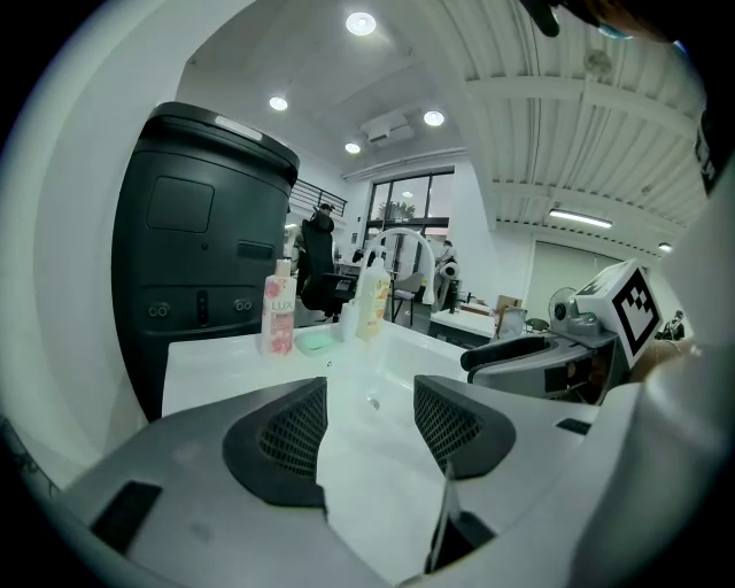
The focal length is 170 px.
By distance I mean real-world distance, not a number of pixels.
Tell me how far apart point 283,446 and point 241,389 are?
10.41 inches

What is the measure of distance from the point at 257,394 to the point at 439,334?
1153 millimetres

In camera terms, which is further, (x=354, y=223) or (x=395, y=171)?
(x=354, y=223)

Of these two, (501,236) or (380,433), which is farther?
(501,236)

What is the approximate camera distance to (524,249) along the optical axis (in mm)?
3455

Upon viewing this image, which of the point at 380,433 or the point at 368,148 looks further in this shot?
the point at 368,148

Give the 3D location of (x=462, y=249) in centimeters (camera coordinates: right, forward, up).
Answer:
(252.9, 444.1, 124.6)

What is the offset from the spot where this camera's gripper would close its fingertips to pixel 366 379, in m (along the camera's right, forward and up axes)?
(-0.022, 0.415, -0.220)

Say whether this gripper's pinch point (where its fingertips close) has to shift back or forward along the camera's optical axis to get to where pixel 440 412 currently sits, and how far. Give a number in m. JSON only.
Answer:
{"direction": "back", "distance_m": 0.041}

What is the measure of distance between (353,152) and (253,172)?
641.8 centimetres

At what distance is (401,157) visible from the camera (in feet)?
15.834

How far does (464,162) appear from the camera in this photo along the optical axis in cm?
411.0

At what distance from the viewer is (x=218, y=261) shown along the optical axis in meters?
0.357

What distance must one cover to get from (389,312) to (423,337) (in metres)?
1.825

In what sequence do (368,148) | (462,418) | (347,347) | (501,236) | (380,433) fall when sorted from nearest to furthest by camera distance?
(462,418) → (380,433) → (347,347) → (501,236) → (368,148)

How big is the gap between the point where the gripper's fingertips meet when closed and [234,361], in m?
0.334

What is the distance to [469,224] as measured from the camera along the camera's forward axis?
427.4 centimetres

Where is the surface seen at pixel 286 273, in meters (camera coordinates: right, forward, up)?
(-0.169, 0.325, 0.041)

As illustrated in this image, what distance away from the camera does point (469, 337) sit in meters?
0.953

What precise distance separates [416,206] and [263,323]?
20.609 feet

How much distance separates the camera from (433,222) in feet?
16.840

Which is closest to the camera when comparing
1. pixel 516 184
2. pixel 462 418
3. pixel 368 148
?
pixel 462 418

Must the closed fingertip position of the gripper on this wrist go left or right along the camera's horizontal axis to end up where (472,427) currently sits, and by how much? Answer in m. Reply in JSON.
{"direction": "right", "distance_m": 0.030}

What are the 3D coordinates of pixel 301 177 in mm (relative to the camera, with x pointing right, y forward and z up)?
(-2395, 5083, 4031)

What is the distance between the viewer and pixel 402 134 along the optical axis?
402.8cm

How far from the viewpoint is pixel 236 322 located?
423 millimetres

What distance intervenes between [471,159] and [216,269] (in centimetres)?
270.3
